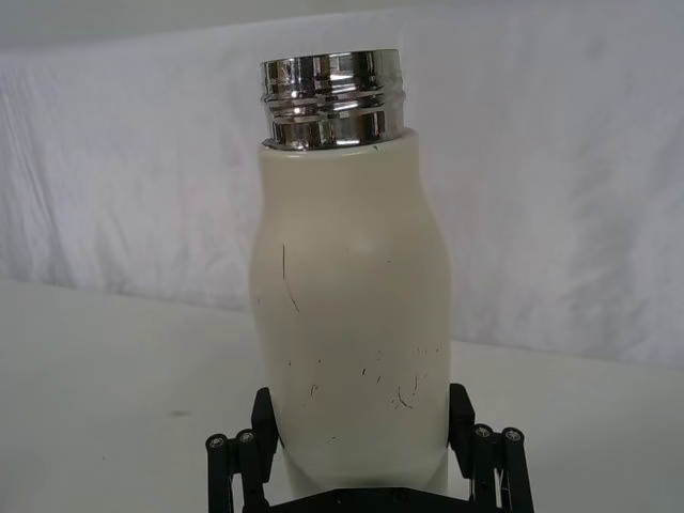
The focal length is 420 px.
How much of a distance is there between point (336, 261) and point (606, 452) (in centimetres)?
28.3

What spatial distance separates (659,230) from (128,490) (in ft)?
1.598

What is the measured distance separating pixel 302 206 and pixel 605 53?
36.5 centimetres

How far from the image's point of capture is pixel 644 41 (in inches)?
13.44

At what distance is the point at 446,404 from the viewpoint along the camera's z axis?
15.3 cm

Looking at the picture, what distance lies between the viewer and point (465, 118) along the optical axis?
0.401 metres

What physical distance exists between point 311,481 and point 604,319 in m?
0.400

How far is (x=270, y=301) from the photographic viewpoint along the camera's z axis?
131 mm

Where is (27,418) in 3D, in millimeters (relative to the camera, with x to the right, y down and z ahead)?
(-264, 129, 346)

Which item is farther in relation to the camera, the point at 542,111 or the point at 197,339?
the point at 197,339

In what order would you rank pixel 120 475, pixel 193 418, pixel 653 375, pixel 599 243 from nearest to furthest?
pixel 120 475, pixel 193 418, pixel 653 375, pixel 599 243

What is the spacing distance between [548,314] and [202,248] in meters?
0.431

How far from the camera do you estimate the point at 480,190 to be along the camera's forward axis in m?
0.422

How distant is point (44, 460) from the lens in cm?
30.4

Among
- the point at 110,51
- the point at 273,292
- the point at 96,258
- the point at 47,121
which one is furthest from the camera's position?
the point at 96,258

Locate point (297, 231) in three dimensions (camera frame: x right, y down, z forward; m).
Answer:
(-0.014, -0.009, 0.121)

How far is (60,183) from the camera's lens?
600 mm

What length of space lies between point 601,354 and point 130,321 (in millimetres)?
527

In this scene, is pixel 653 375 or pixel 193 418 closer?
pixel 193 418

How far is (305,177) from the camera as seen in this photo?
0.116 m

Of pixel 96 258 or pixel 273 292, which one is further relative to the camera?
pixel 96 258

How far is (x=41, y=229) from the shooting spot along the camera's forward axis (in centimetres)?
64.5

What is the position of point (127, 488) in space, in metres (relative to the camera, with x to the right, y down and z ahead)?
(-0.145, 0.150, 0.277)
